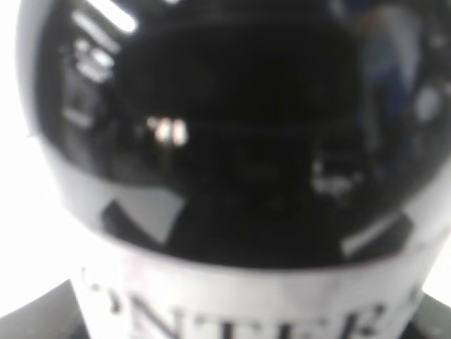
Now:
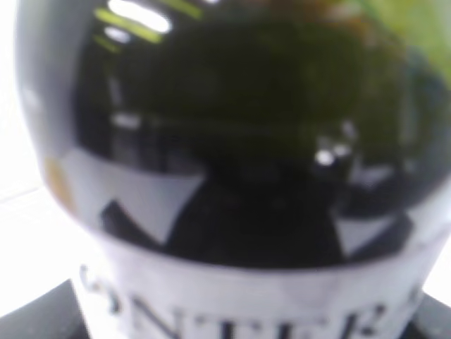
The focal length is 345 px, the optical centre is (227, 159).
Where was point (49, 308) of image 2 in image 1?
on the gripper
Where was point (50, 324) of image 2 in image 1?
on the gripper
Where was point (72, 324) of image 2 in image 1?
on the gripper
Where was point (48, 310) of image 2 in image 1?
on the gripper
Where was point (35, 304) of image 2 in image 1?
on the gripper
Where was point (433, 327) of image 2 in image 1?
on the gripper
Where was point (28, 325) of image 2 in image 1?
on the gripper
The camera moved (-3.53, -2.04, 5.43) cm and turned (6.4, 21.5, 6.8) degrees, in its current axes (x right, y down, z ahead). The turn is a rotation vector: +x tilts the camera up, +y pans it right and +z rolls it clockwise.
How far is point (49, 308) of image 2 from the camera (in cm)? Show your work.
Same point in image 1: it moves with the camera, so can't triangulate
Depth ≈ 7.1 cm
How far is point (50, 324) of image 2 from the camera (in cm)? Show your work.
Same point in image 1: it moves with the camera, so can't triangulate
Depth ≈ 6.4 cm
